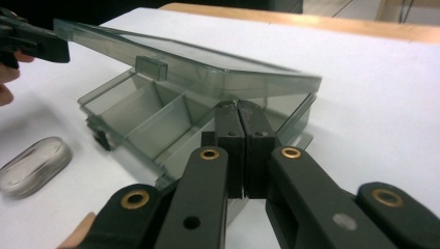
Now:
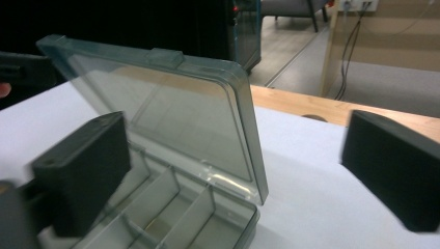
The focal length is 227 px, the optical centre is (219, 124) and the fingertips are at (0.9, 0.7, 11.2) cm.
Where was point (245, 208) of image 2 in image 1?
[297, 94]
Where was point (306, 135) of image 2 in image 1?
[362, 49]
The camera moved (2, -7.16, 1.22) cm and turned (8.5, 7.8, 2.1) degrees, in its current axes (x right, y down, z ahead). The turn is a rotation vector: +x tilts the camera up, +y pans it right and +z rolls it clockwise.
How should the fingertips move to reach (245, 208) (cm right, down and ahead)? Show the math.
Match in image 1: (297, 94)
Lens distortion: small
Corrected for the turn = (297, 94) rotated by (-8.5, -7.8, -2.1) degrees = (263, 126)
Disparity in y = 126 - 208 = -82 px
Pixels from centre = 126 - 124 = 2 px
Depth = (focal length * move down - pixels from centre * move ahead) / disparity = (227 * (-7.16) - 2 * 1.22) / (-82) = (-1625.32 - 2.44) / (-82) = -1627.76 / (-82) = 19.9 cm
Right of the camera = (x - centre x) * depth / focal length = (245 - 219) * 19.9 / 227 = 2.3 cm
Down from the camera = (y - centre y) * depth / focal length = (208 - 124) * 19.9 / 227 = 7.4 cm
Offset = (right, down, depth) - fingertips = (2.3, 7.4, 19.9) - (0.9, 0.7, 11.2) = (1.4, 6.7, 8.7) cm
Between the fingers? no
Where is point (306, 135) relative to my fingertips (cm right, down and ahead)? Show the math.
Match in image 1: (362, 49)
Lens distortion: small
Corrected for the turn = (362, 49) rotated by (-8.5, -7.8, -2.1) degrees = (316, 85)
Disparity in y = 85 - 135 = -50 px
Pixels from centre = 85 - 124 = -39 px
Depth = (focal length * move down - pixels from centre * move ahead) / disparity = (227 * (-7.16) - (-39) * 1.22) / (-50) = (-1625.32 - (-47.58)) / (-50) = -1577.74 / (-50) = 31.6 cm
Right of the camera = (x - centre x) * depth / focal length = (306 - 219) * 31.6 / 227 = 12.1 cm
Down from the camera = (y - centre y) * depth / focal length = (135 - 124) * 31.6 / 227 = 1.5 cm
Offset = (right, down, depth) - fingertips = (12.1, 1.5, 31.6) - (0.9, 0.7, 11.2) = (11.2, 0.8, 20.4) cm
Between the fingers? no
